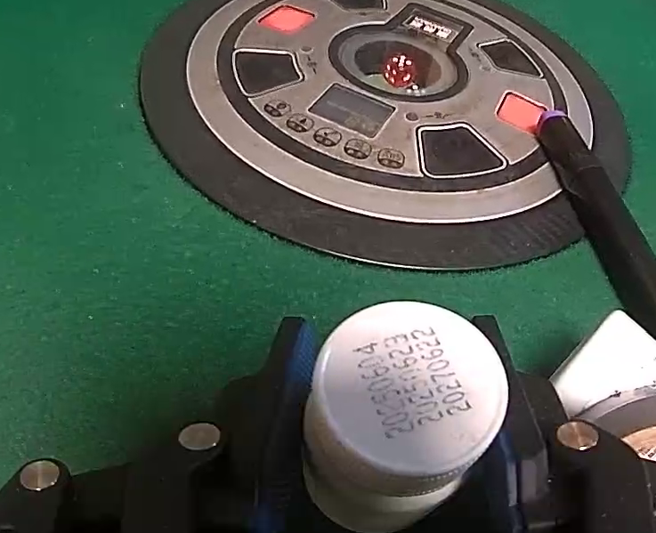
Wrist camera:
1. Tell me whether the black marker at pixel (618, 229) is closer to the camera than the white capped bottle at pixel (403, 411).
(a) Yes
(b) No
(b) No
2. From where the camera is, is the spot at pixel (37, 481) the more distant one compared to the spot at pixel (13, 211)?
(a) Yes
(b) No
(b) No
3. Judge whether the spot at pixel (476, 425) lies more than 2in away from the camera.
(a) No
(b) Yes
(b) Yes
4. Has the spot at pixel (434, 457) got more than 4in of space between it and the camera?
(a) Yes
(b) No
(b) No
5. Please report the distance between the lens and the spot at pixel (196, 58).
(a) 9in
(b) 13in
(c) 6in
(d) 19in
(a) 9in
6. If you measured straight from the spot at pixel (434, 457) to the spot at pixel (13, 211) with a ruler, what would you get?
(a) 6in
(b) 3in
(a) 6in
